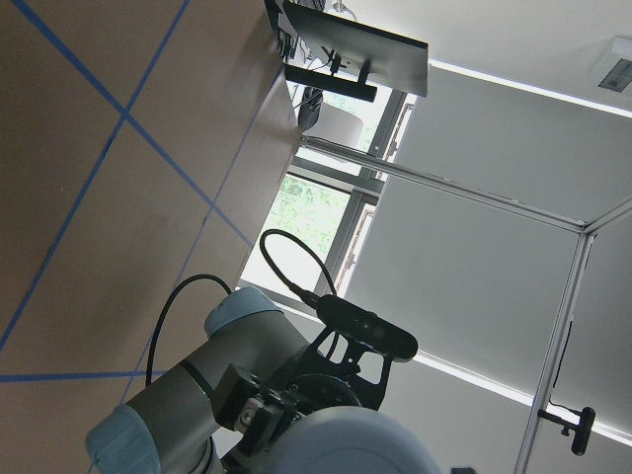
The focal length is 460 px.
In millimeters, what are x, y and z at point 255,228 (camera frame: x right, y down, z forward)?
(-180, -31, 1359)

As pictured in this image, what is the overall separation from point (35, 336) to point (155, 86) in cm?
40.4

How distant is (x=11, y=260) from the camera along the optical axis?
556 millimetres

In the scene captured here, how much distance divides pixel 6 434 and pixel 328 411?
25.41 inches

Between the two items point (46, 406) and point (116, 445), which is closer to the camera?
point (116, 445)

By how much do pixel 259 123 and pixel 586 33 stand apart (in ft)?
6.18

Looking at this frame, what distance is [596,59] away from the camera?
2.28 meters

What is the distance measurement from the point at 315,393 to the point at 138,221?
54.4 centimetres

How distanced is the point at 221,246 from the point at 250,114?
0.34m

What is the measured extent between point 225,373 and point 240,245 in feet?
3.19

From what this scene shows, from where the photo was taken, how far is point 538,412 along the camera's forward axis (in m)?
1.25

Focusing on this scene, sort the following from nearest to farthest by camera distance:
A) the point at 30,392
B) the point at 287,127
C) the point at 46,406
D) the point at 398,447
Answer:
the point at 398,447 → the point at 30,392 → the point at 46,406 → the point at 287,127

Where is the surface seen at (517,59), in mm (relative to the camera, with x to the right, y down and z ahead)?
(1099, -977, 2492)

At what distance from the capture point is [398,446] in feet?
0.72

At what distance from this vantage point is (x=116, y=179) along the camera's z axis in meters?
0.69

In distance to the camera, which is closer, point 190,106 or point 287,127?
point 190,106

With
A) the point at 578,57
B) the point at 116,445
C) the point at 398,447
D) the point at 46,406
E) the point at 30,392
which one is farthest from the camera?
the point at 578,57

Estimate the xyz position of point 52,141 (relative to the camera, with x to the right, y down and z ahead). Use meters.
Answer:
(-0.318, -0.118, 0.553)

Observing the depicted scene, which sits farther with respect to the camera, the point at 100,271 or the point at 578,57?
the point at 578,57

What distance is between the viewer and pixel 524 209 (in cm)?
138.3

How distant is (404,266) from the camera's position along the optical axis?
251.6 centimetres

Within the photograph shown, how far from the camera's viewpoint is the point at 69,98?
21.83 inches

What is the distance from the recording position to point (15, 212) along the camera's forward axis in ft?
1.77
